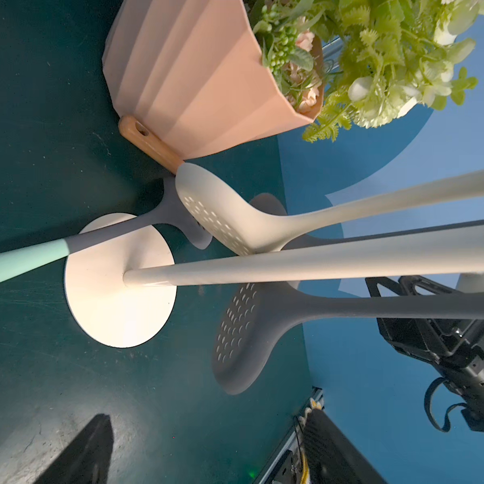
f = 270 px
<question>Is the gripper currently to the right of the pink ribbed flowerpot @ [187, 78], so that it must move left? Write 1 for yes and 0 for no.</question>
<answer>1</answer>
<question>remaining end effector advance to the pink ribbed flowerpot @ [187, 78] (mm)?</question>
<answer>About 203 mm, forward only.</answer>
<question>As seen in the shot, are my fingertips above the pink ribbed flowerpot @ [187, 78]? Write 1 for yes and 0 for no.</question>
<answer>0.</answer>
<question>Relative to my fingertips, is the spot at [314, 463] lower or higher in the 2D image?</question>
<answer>In the 2D image, the spot at [314, 463] appears lower than the fingertips.</answer>
